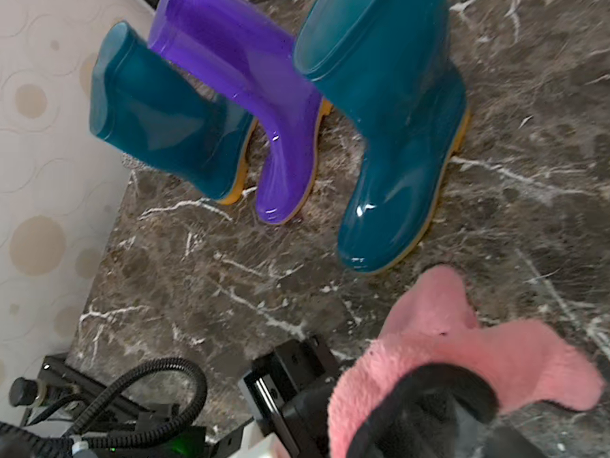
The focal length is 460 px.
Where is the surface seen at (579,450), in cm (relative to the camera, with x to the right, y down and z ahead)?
(23.3, 17.6, 43.8)

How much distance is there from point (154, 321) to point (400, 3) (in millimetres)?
580

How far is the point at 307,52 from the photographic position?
0.359 meters

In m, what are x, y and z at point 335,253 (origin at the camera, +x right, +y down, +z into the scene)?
(0.036, 0.028, 0.614)

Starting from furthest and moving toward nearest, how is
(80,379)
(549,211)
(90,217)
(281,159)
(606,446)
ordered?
(90,217), (80,379), (281,159), (549,211), (606,446)

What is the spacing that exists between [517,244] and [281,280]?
29.3cm

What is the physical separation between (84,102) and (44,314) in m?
0.393

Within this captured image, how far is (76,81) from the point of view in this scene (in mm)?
842

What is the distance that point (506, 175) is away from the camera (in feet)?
1.766

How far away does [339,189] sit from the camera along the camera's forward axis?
0.641m

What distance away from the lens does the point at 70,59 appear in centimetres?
82.8

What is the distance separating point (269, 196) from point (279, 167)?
0.040m

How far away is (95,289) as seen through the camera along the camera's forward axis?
83.9 centimetres

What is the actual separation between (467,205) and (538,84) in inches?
6.10

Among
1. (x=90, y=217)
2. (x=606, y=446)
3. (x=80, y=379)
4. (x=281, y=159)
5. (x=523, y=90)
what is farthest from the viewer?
(x=90, y=217)

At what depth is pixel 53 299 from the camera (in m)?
0.845

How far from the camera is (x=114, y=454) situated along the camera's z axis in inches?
9.76

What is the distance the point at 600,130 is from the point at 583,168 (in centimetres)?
4.2

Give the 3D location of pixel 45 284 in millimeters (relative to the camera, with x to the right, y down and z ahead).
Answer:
(-498, 98, 829)

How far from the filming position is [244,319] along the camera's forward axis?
653mm

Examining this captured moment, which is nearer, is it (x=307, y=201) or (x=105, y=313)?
(x=307, y=201)

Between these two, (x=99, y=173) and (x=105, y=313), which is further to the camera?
(x=99, y=173)

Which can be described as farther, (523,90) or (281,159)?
(281,159)
